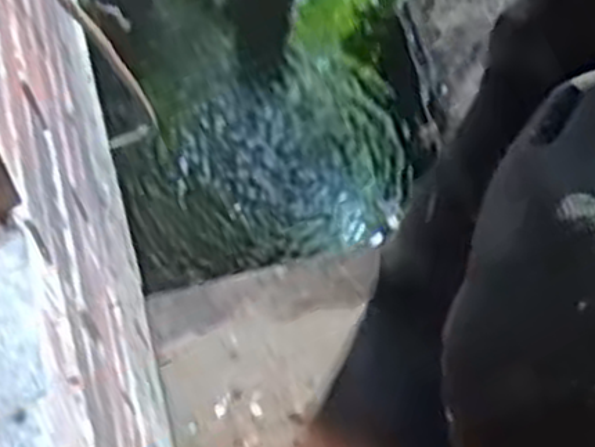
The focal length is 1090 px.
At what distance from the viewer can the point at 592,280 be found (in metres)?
0.208

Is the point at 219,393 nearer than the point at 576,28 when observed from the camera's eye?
No

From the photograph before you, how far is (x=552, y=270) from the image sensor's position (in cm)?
21.7

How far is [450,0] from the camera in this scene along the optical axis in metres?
1.339

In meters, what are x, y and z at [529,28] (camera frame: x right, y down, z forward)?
(0.086, -0.072, 0.404)

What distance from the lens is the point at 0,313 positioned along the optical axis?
0.531 meters

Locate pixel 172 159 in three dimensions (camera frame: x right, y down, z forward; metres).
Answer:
(-0.151, -0.076, 1.336)

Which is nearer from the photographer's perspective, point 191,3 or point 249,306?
point 249,306

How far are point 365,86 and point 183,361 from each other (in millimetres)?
451

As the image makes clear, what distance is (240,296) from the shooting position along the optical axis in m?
1.104

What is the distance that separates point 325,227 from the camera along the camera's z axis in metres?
1.293

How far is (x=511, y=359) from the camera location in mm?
221

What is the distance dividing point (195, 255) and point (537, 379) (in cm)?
109.8

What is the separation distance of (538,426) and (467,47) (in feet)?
3.646

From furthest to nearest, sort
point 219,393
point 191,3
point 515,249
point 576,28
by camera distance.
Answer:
point 191,3, point 219,393, point 576,28, point 515,249

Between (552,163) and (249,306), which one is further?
(249,306)

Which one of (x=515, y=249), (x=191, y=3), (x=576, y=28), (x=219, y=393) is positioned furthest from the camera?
(x=191, y=3)

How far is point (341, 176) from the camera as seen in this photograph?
1.316m

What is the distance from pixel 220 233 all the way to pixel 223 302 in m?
0.193

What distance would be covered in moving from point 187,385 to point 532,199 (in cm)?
86.5

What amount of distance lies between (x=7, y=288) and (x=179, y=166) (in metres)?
0.800

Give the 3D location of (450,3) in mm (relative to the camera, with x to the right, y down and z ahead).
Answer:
(188, -268, 1337)

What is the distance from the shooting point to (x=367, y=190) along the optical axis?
1.306 metres
